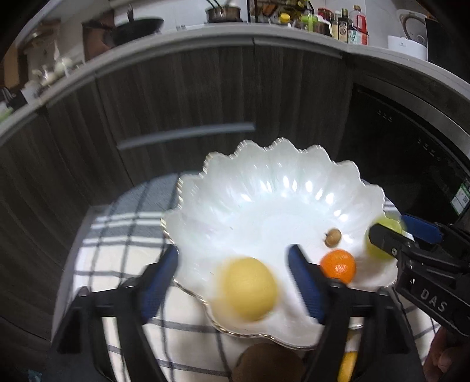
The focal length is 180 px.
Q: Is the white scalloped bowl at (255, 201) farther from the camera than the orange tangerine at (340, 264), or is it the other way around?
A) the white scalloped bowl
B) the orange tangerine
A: A
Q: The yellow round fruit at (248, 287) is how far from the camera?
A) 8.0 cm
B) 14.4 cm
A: B
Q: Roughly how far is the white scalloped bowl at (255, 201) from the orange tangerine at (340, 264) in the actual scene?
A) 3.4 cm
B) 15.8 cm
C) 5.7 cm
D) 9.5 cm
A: B
